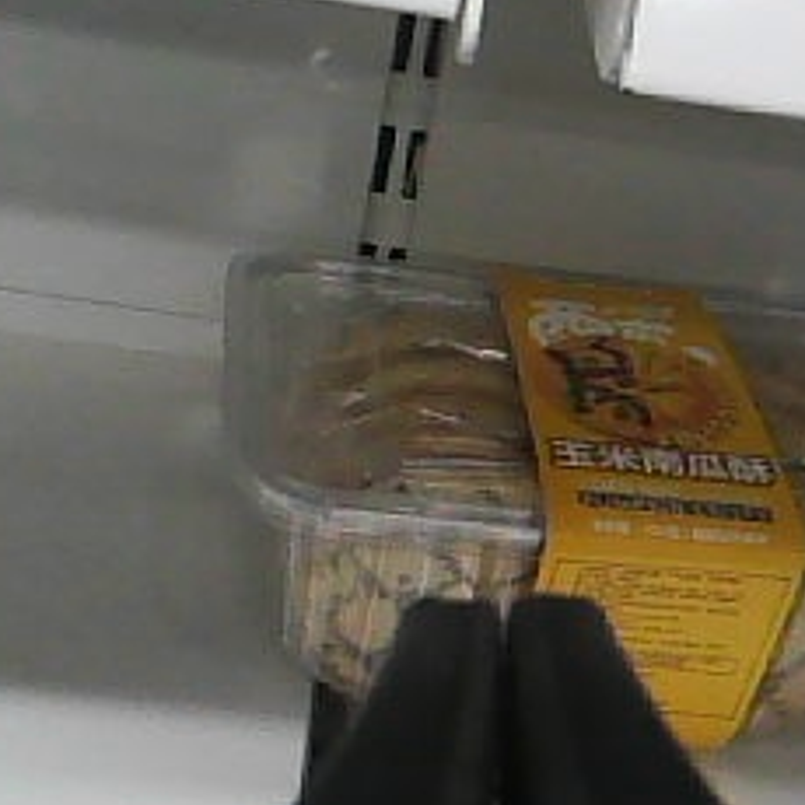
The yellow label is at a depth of 47.7 cm.
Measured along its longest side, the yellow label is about 15.2 cm.
